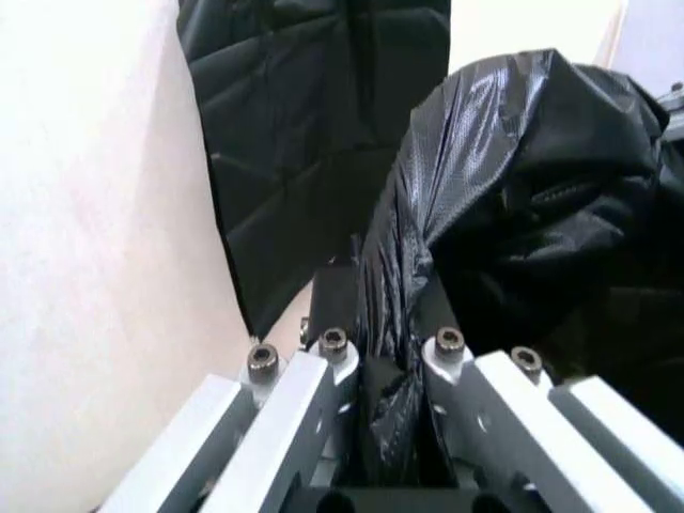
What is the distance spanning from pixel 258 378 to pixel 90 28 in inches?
12.18

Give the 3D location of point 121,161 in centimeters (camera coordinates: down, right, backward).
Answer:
(-6.7, -20.4, -32.0)

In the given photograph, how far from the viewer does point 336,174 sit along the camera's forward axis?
1.436ft

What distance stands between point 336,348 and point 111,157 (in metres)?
0.321

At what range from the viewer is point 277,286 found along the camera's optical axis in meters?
0.407

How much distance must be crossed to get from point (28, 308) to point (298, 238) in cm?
26.9

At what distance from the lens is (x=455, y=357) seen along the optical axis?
3.43 inches

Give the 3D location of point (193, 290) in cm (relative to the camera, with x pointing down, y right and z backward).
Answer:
(2.8, -17.0, -40.1)

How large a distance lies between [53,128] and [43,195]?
4.6 cm

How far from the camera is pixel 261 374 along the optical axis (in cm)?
8.6

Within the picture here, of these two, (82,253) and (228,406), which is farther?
(82,253)

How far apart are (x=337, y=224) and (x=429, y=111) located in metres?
0.342

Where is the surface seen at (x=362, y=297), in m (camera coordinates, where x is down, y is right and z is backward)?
(0.009, 0.007, -0.107)

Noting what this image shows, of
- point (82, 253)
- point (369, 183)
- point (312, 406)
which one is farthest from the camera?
point (369, 183)

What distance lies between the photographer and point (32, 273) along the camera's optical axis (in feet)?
1.038

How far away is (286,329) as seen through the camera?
0.497 meters

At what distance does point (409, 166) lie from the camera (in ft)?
0.383

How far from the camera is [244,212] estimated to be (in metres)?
0.346

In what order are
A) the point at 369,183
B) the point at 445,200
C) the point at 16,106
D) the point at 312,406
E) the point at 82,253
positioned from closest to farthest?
1. the point at 312,406
2. the point at 445,200
3. the point at 16,106
4. the point at 82,253
5. the point at 369,183

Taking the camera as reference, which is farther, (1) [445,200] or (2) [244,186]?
(2) [244,186]

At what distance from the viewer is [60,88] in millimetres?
281

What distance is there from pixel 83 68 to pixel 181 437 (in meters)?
0.319

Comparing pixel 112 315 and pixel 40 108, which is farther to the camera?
pixel 112 315
